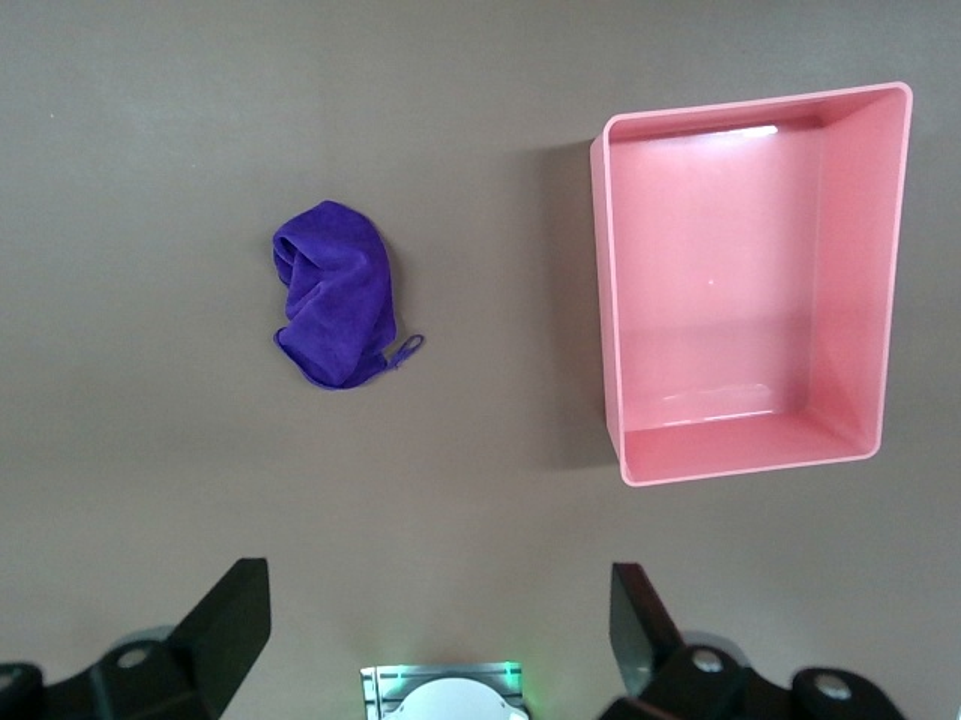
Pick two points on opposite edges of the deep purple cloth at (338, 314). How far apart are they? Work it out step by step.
Real size ≈ 16.9 cm
Opposite edges: (298, 217), (366, 380)
Size in pixels = √((366 − 298)² + (380 − 217)²) = 177 px
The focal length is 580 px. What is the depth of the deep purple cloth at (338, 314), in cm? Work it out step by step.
Depth = focal length × real size / size in pixels = 580 × 16.9 / 177 = 55.4 cm
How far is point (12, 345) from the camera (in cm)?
58.3
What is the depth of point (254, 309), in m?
0.580
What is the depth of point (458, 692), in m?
0.692
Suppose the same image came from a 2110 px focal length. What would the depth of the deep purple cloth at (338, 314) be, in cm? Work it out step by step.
Depth = focal length × real size / size in pixels = 2110 × 16.9 / 177 = 201.5 cm
